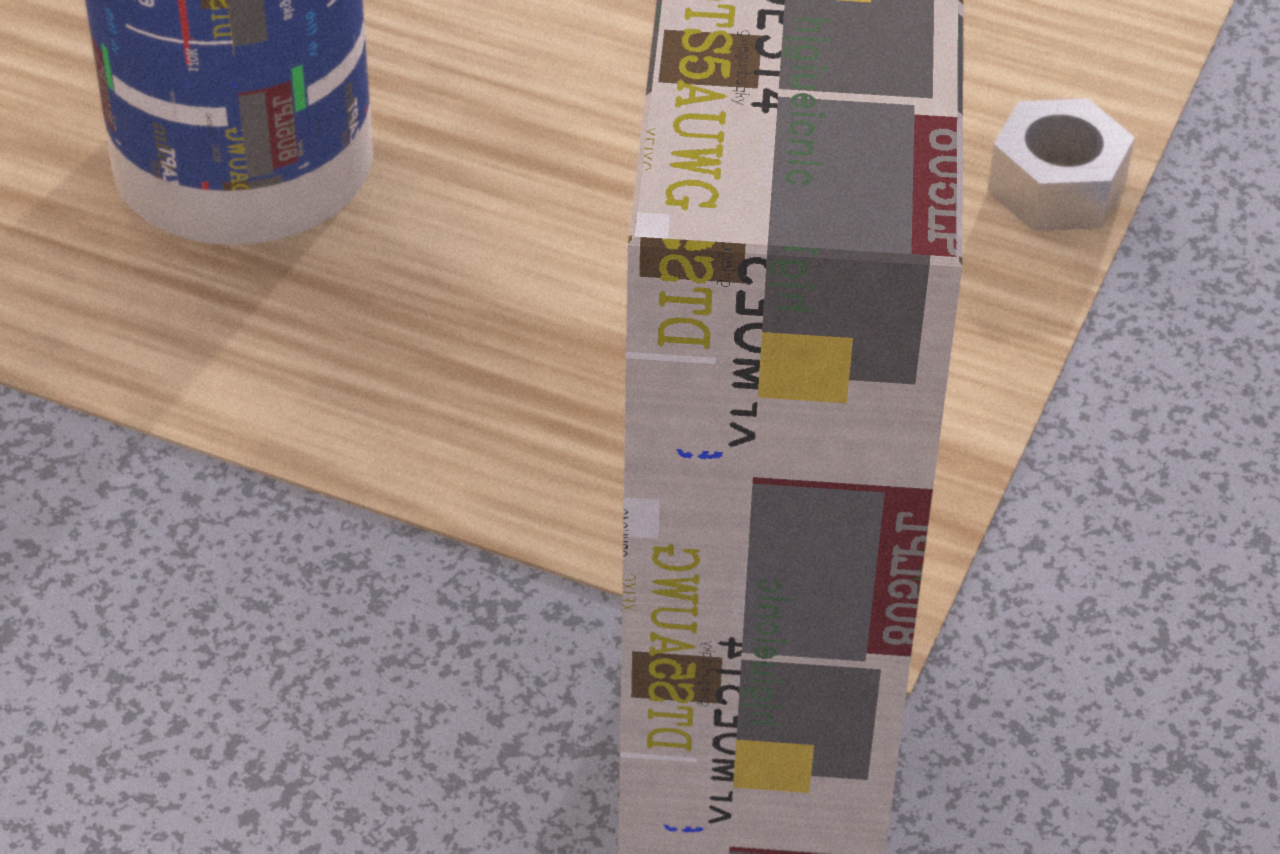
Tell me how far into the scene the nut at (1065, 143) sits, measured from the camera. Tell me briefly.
The camera is separated from the nut at (1065, 143) by 0.615 meters.

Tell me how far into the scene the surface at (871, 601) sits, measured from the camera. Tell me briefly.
The camera is separated from the surface at (871, 601) by 0.392 meters.

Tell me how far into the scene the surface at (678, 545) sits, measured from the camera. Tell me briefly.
The camera is separated from the surface at (678, 545) by 0.387 meters.

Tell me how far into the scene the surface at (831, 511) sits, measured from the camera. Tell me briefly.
The camera is separated from the surface at (831, 511) by 0.380 meters.

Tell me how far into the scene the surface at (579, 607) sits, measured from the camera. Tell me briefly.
The camera is separated from the surface at (579, 607) by 0.536 meters.

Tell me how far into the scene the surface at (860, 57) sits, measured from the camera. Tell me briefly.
The camera is separated from the surface at (860, 57) by 0.371 meters.

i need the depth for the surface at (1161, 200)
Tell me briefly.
The surface at (1161, 200) appears at a camera distance of 0.614 meters.

